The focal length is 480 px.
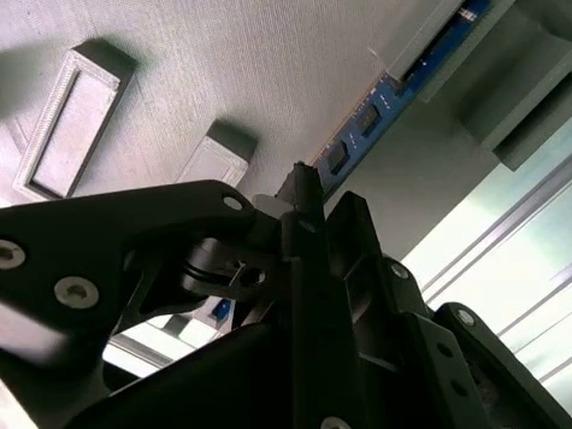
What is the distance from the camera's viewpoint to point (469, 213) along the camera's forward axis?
0.185 meters

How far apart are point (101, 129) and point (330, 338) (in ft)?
0.386

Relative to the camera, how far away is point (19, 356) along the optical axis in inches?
2.75

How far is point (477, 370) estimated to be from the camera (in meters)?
0.105

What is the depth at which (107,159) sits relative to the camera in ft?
0.570

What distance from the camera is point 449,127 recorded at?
162 millimetres

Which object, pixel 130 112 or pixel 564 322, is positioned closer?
pixel 130 112

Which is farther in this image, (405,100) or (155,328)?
(155,328)

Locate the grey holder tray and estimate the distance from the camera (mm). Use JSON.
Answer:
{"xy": [76, 124], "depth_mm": 158}

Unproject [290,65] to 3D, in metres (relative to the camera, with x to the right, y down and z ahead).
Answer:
(0.002, -0.047, 0.155)

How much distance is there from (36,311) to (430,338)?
7.1 cm

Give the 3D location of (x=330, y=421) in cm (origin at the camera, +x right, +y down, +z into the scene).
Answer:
(0.6, 3.0, 6.7)

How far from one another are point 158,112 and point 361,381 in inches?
4.76

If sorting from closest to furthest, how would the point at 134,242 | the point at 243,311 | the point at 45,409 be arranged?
1. the point at 45,409
2. the point at 134,242
3. the point at 243,311

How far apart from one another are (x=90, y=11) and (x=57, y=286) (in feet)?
0.357

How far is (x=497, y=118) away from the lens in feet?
0.457

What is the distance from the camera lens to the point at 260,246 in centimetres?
11.6

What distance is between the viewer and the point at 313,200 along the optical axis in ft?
0.435
